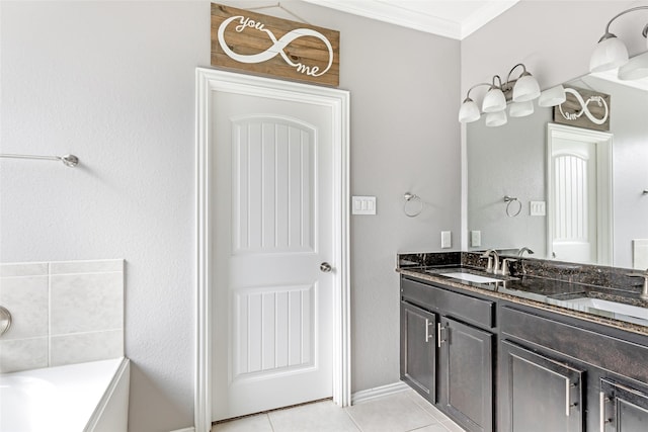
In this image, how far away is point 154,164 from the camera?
173 cm

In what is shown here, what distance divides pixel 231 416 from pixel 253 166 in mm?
1499

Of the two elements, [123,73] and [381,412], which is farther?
[381,412]

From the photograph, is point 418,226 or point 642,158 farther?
point 418,226

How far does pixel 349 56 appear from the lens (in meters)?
2.14

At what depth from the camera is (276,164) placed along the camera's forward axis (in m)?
2.03

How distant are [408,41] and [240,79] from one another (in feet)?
4.07

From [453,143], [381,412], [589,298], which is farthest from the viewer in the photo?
[453,143]

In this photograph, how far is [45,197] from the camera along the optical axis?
154 centimetres

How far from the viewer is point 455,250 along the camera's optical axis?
244 centimetres

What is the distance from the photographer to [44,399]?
1.37m

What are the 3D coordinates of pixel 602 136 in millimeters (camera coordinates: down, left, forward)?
(-417, -1455, 1695)

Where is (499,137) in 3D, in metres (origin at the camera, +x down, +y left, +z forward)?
(-0.55, -1.21, 2.24)

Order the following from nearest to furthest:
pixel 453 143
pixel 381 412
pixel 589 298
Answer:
pixel 589 298
pixel 381 412
pixel 453 143

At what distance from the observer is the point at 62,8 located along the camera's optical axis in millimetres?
1580

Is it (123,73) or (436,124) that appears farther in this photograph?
(436,124)

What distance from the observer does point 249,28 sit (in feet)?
6.22

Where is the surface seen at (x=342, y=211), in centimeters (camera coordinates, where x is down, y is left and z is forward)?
(-3, -12, 209)

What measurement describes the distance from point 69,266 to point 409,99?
7.40ft

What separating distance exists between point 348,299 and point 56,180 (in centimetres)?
171

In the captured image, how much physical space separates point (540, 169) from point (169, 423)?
2.58m

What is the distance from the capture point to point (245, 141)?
1.97 metres

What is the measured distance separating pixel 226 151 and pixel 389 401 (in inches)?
75.9
